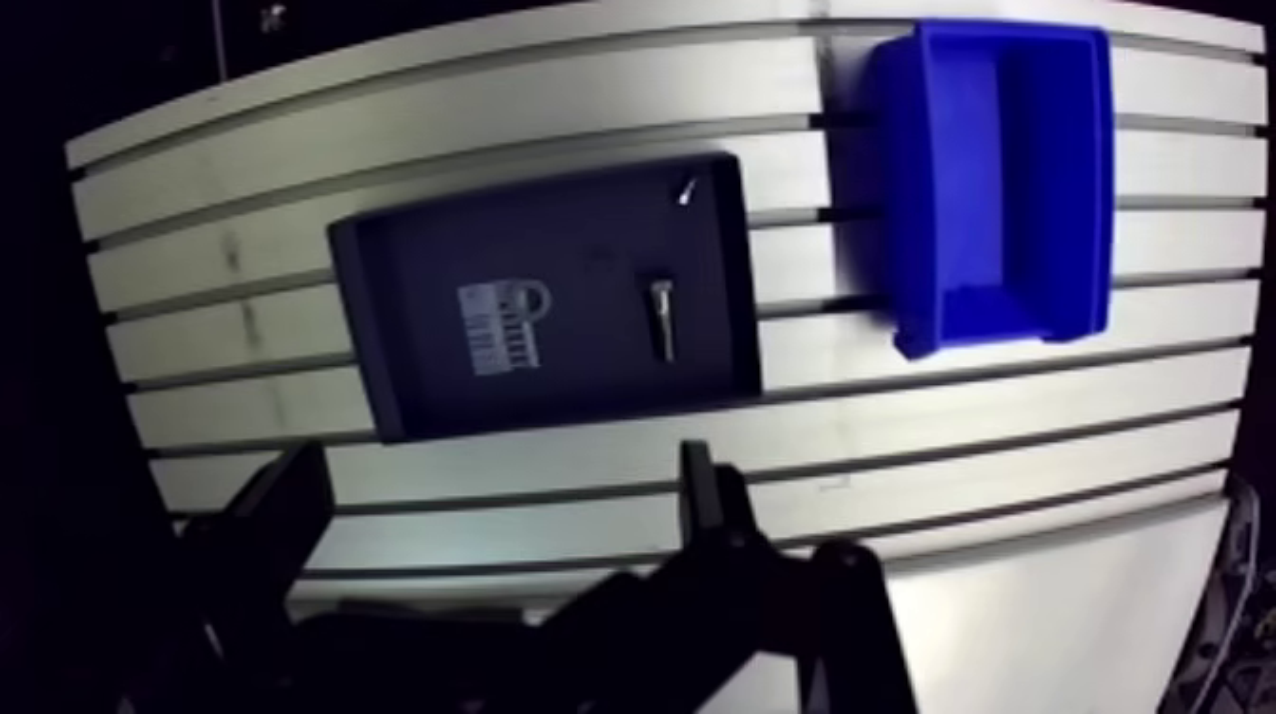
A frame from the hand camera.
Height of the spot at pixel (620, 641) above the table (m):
0.301
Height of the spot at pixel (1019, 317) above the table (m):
0.025
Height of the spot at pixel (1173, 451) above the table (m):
0.000
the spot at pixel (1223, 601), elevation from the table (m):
0.021
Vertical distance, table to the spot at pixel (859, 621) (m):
0.293
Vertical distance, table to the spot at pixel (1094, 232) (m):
0.068
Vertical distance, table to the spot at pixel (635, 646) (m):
0.302
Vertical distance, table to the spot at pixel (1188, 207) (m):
0.000
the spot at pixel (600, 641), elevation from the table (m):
0.301
